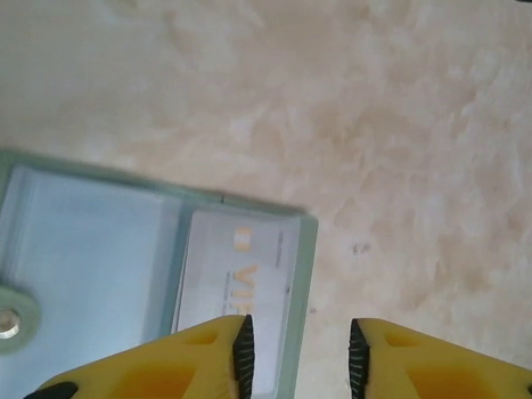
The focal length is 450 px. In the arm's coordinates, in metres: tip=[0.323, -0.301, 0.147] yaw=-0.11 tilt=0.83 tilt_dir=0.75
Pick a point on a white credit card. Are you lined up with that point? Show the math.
White credit card: at (242, 251)
Spot straight below the gripper: (134, 285)
Gap right in the picture: about 0.053 m
Gap up in the picture: about 0.015 m
Picture right, in the arm's axes = (cos(yaw), sin(yaw)) = (cos(-0.11), sin(-0.11)) = (0.994, -0.110)
Picture up, in the arm's axes = (-sin(yaw), cos(yaw)) = (0.110, 0.994)
Move = gap right * picture right + gap up * picture up = 0.053 * (0.994, -0.110) + 0.015 * (0.110, 0.994) = (0.054, 0.009) m
Goal = tip + move = (0.323, -0.301) + (0.054, 0.009) = (0.377, -0.292) m
Length of the move = sqrt(0.054^2 + 0.009^2) = 0.055 m
Lined up (within 0.02 m)? 0.055 >= 0.02, so no
